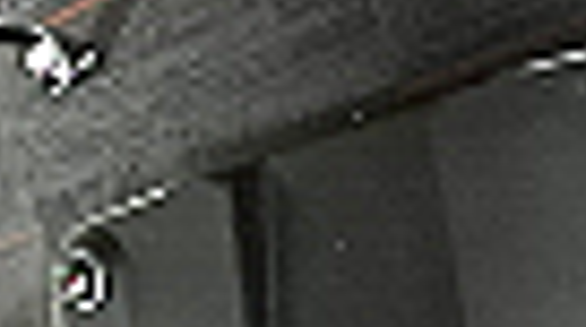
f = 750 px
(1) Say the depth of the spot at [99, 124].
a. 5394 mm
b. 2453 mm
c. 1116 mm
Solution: c
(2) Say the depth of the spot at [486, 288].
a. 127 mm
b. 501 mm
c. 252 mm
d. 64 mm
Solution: b
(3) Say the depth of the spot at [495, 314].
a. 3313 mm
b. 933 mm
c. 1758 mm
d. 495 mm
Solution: d
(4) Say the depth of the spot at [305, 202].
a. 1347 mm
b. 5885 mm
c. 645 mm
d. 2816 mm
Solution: c
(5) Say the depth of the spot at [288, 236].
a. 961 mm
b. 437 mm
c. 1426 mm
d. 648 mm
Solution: d
